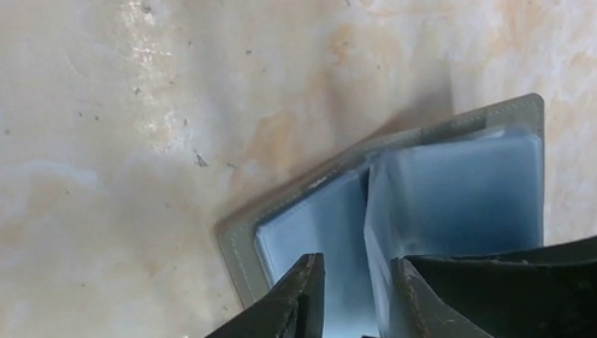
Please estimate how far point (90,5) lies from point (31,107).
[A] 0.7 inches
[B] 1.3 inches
B
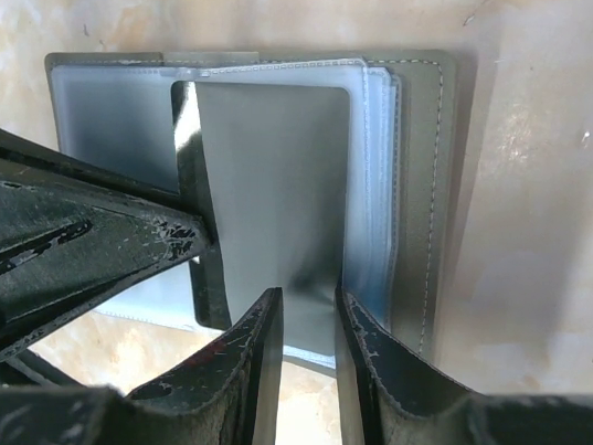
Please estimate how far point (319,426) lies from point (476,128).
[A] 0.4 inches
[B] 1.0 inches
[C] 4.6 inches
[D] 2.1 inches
C
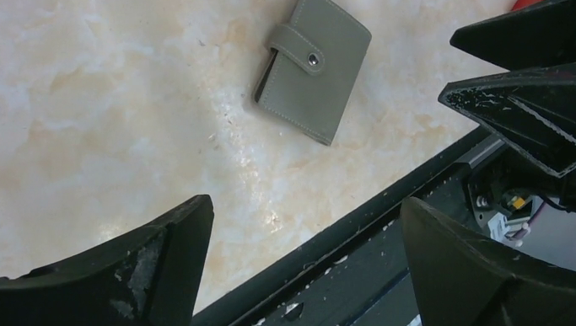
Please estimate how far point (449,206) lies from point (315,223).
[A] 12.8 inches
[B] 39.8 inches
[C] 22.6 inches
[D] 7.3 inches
D
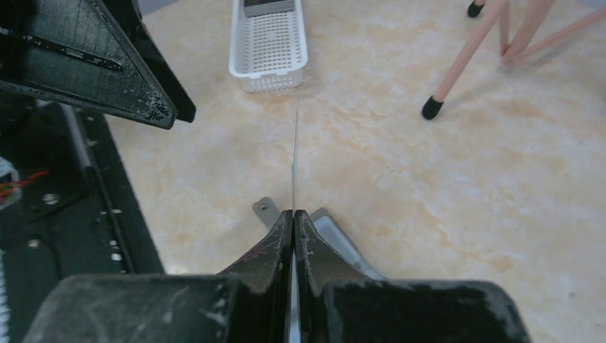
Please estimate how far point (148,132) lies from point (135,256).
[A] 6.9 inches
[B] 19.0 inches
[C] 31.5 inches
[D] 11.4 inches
A
